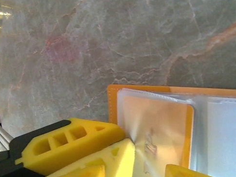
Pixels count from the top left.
Is the robot's tool lined up with the card holder at [114, 96], allowing 4 cm of error?
yes

How far is the card holder at [114, 96] in front of your fingers, counting only the direction they point?
7.0 cm

